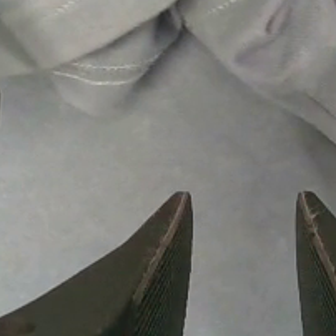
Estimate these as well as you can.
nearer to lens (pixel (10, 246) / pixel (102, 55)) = pixel (102, 55)
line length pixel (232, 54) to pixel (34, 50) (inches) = 2
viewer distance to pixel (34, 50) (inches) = 7
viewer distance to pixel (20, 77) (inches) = 10
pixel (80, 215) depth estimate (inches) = 10
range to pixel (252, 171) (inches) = 8
